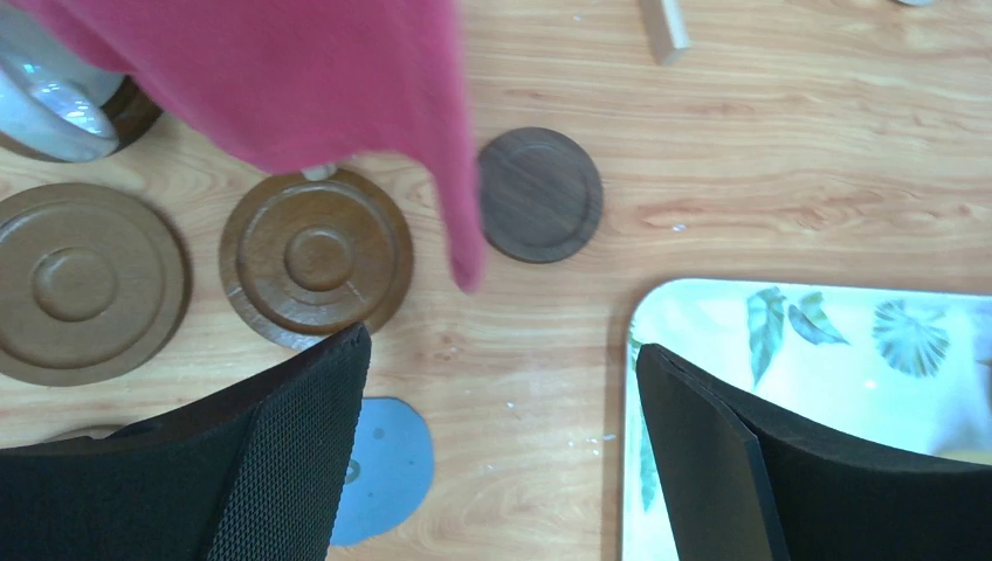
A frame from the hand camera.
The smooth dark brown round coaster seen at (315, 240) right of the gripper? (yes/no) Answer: no
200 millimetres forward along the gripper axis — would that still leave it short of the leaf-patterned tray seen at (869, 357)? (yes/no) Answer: no
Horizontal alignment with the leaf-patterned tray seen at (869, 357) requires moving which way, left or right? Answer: The leaf-patterned tray seen at (869, 357) lies to the gripper's right.
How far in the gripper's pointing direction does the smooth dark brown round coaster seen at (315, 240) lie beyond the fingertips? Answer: The smooth dark brown round coaster seen at (315, 240) lies ahead of the gripper tips, along the gripper axis, by 0.129 metres.
